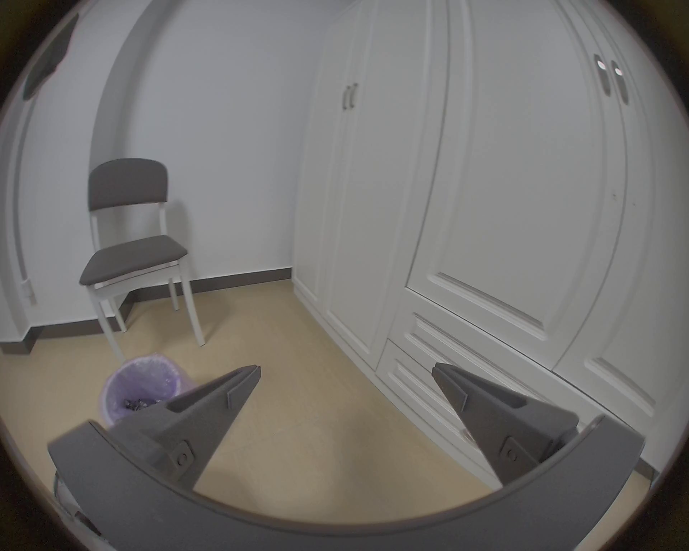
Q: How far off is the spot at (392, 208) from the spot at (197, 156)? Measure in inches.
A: The distance is about 41.8 inches.
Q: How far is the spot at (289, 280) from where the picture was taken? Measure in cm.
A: I'd estimate 139.1 centimetres.
